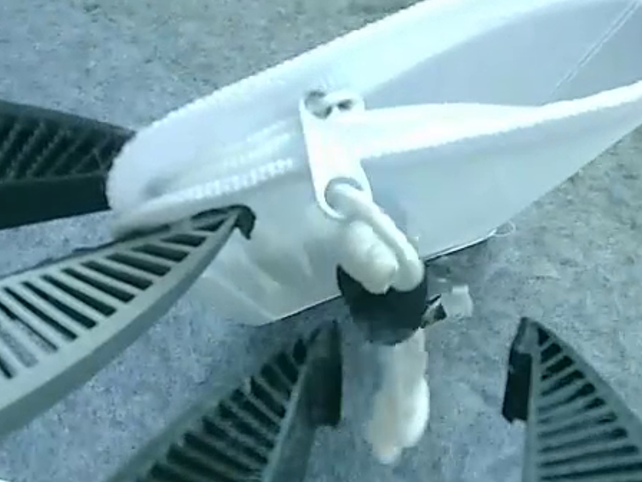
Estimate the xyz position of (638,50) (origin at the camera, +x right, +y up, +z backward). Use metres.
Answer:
(0.070, 0.042, -0.135)

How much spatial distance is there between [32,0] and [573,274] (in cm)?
38.5

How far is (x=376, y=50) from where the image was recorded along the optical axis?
119mm

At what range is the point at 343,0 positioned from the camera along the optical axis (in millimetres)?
409

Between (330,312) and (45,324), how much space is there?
0.198 meters

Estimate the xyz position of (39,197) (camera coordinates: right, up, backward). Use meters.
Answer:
(-0.060, 0.010, -0.147)

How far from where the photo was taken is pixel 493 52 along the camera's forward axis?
13.1 centimetres

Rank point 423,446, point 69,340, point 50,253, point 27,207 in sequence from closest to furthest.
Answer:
point 69,340 → point 27,207 → point 423,446 → point 50,253

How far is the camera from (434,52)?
0.124 m

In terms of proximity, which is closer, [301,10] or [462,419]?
[462,419]

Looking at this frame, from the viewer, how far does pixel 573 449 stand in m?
0.086

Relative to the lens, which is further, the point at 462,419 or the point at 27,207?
the point at 462,419

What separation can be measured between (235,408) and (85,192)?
7.1cm

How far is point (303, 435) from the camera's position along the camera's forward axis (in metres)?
0.109

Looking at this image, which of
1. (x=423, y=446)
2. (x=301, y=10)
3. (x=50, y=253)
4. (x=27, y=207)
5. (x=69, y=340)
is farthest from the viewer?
(x=301, y=10)

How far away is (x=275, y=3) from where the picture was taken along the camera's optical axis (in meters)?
0.415

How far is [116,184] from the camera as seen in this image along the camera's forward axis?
0.426ft

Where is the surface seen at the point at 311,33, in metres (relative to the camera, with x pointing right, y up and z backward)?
(-0.006, 0.128, -0.398)

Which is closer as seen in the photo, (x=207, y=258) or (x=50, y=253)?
(x=207, y=258)

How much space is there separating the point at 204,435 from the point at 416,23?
0.079 meters

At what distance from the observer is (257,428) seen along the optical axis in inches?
3.97

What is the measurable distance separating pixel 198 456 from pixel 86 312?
1.54 inches
